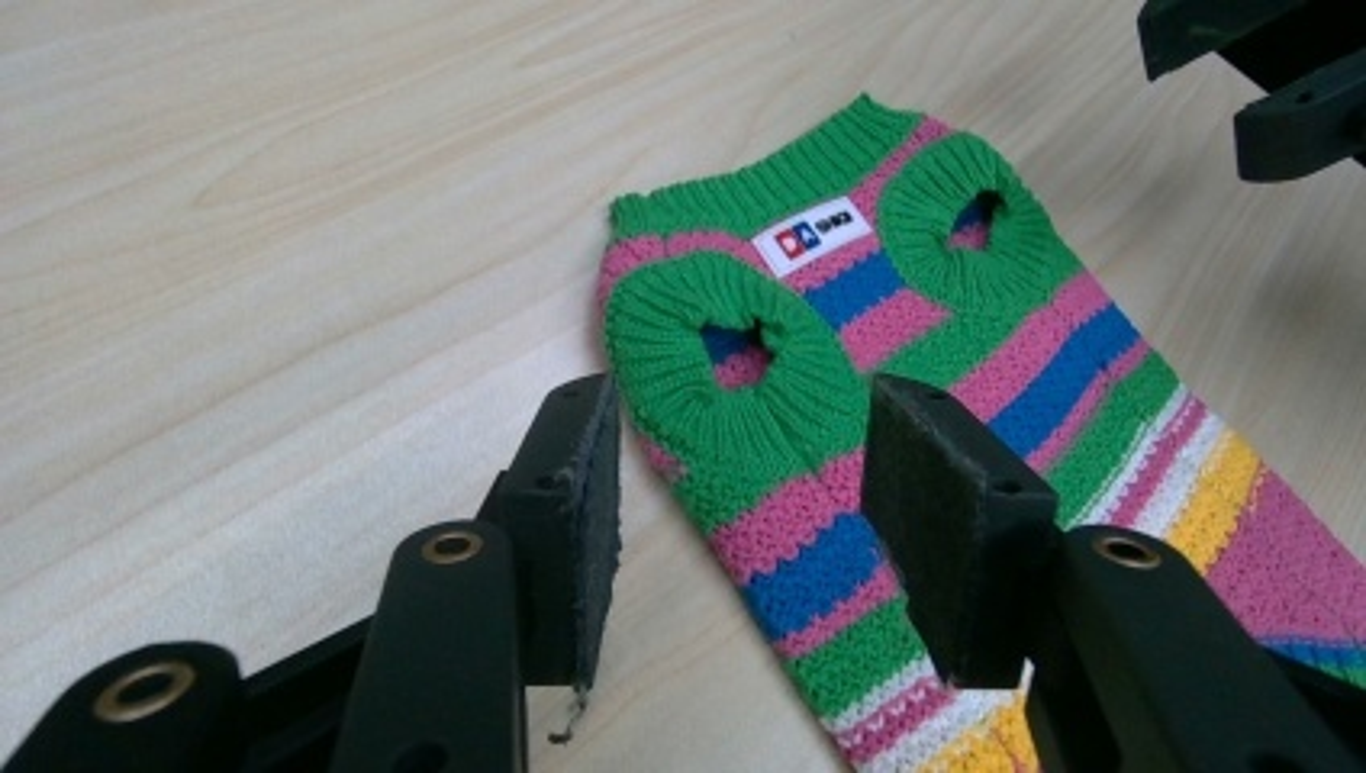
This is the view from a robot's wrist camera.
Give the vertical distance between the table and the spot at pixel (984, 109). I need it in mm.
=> 0 mm
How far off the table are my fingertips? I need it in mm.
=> 58 mm
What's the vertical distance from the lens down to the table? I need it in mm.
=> 157 mm
